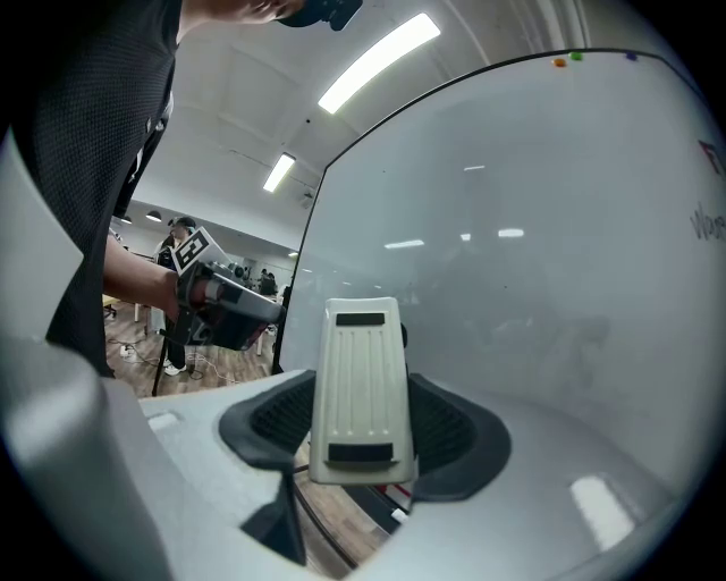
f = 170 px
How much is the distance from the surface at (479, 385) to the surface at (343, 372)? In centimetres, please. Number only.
15.9
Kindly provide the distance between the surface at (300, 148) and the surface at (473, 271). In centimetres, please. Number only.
394.8
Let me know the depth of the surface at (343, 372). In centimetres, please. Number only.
9.0
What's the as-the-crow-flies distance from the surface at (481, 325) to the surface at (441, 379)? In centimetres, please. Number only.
8.0
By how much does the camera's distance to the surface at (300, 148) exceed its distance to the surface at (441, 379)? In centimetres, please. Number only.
249.0
